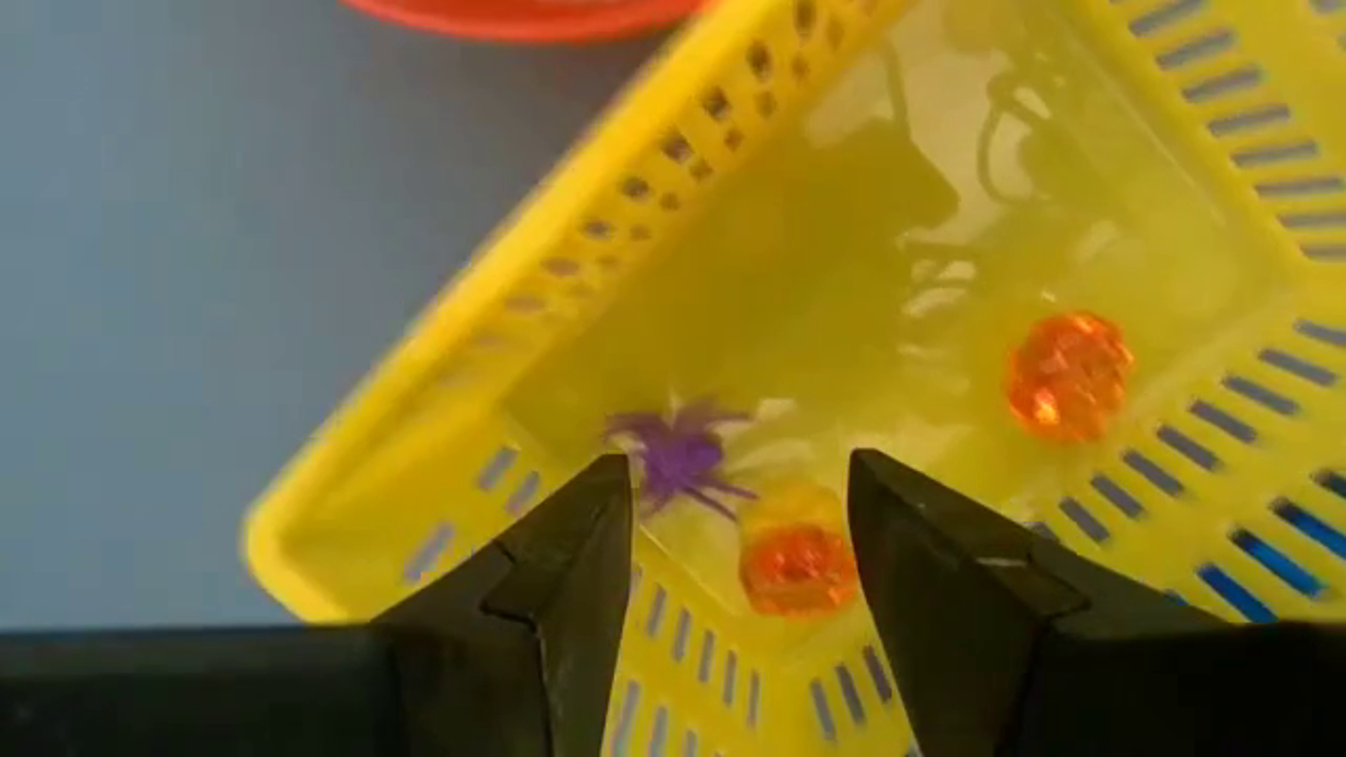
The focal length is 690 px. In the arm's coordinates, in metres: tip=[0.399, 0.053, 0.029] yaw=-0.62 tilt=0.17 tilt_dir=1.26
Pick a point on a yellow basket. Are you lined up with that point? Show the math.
Yellow basket: at (526, 455)
Where the gripper would land: (728, 445)
Gap right in the picture ≈ -0.040 m
Gap up in the picture ≈ -0.003 m
Picture right, in the arm's axes = (cos(yaw), sin(yaw)) = (cos(-0.62), sin(-0.62)) = (0.814, -0.581)
Picture up, in the arm's axes = (-sin(yaw), cos(yaw)) = (0.581, 0.814)
Move = gap right * picture right + gap up * picture up = -0.040 * (0.814, -0.581) + (-0.003) * (0.581, 0.814) = (-0.034, 0.021) m
New position = tip + move = (0.399, 0.053) + (-0.034, 0.021) = (0.365, 0.074) m
Distance to move = sqrt((-0.034)^2 + 0.021^2) = 0.040 m
Lined up (within 0.02 m)? 0.040 >= 0.02, so no
